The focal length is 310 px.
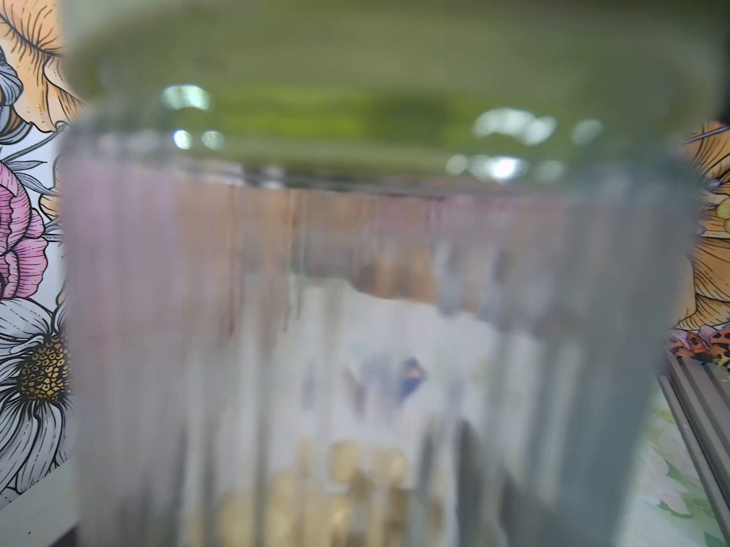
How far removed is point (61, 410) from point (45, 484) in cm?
8.1

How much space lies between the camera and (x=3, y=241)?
11.71 inches

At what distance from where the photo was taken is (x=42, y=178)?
0.318 m

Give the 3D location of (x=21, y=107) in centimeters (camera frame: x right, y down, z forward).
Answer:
(-37.9, -17.1, 29.3)

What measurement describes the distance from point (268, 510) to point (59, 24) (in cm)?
51.2

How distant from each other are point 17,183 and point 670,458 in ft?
2.774

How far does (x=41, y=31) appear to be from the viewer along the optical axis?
11.72 inches

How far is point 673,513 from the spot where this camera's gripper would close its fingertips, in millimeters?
490

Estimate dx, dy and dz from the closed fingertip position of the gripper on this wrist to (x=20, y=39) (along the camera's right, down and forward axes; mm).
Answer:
(-362, -285, 188)

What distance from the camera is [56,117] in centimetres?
32.0

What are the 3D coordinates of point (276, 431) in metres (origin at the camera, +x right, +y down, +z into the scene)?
(-0.091, 0.149, 0.305)

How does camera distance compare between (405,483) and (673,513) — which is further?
(673,513)

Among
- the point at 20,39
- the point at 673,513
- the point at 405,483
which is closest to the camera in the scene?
the point at 405,483

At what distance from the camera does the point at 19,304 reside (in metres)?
0.318

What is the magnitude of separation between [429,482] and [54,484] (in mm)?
458

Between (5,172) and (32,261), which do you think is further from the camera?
(32,261)

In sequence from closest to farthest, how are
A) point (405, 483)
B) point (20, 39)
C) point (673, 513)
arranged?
point (405, 483), point (20, 39), point (673, 513)

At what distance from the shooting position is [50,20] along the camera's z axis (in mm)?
303

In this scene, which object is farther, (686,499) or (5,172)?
(686,499)

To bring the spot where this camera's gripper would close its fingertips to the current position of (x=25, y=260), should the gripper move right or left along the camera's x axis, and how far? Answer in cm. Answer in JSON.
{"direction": "left", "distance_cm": 38.7}

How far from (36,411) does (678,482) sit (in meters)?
0.790

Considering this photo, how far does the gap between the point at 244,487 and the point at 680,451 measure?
546 millimetres

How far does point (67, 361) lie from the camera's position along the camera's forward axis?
14.62 inches

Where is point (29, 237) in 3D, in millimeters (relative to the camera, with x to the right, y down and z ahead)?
(-394, -39, 317)

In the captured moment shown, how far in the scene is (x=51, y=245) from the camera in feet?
1.104

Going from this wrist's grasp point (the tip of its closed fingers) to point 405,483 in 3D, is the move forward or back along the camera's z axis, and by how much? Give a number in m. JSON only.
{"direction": "back", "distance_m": 0.026}

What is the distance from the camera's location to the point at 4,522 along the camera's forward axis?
0.314 metres
